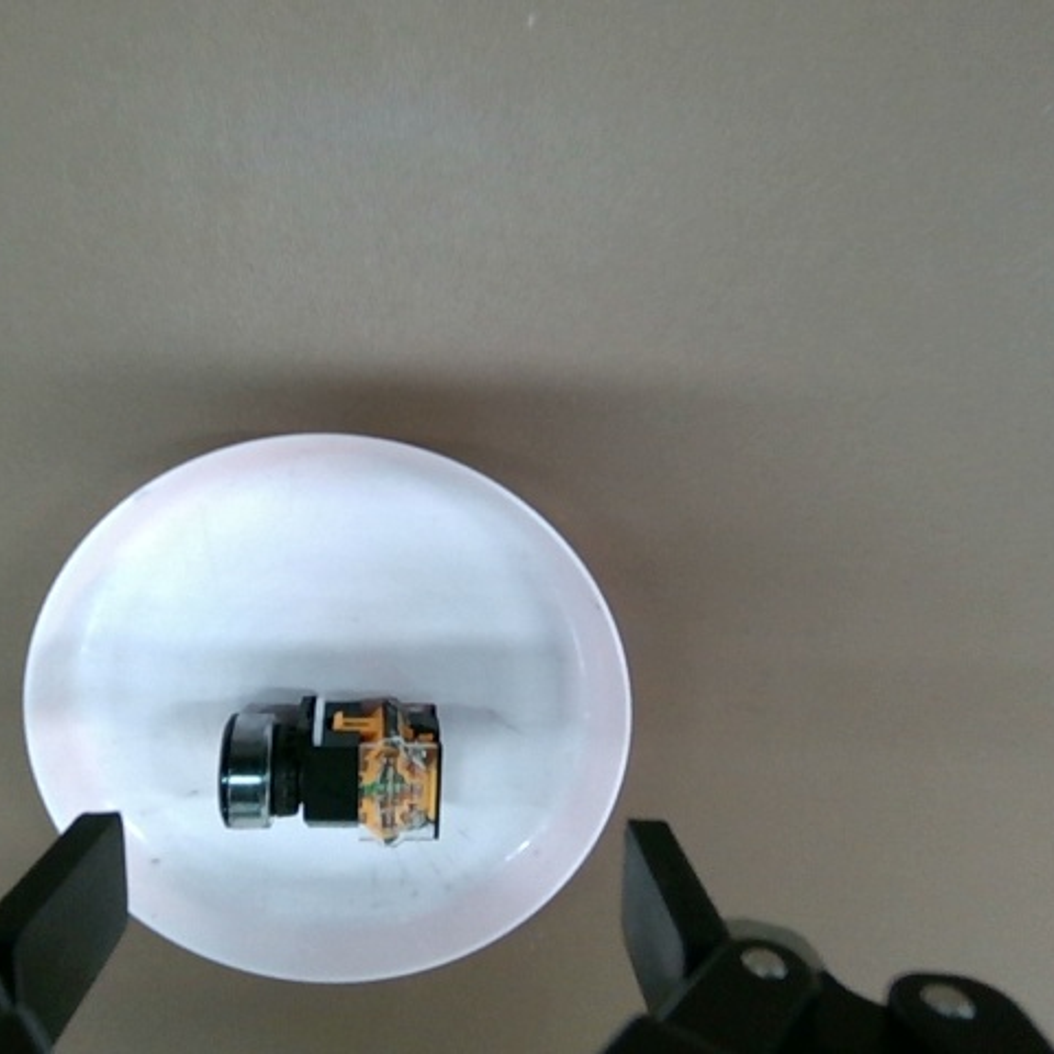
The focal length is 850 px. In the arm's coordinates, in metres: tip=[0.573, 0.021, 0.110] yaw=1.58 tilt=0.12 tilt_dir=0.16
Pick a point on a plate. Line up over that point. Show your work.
Plate: at (284, 569)
Going straight down, the gripper lands at: (394, 638)
Offset right in the picture ≈ -0.034 m
Offset up in the picture ≈ 0.023 m
Picture right, in the arm's axes = (cos(yaw), sin(yaw)) = (cos(1.58), sin(1.58)) = (-0.009, 1.000)
Picture up, in the arm's axes = (-sin(yaw), cos(yaw)) = (-1.000, -0.009)
Move = offset right × picture right + offset up × picture up = -0.034 × (-0.009, 1.000) + 0.023 × (-1.000, -0.009) = (-0.023, -0.034) m
Goal = tip + move = (0.573, 0.021) + (-0.023, -0.034) = (0.550, -0.013) m
Distance to move = √((-0.023)² + (-0.034)²) = 0.041 m
Lined up before moving (within 0.02 m)? 0.041 ≥ 0.02, so no
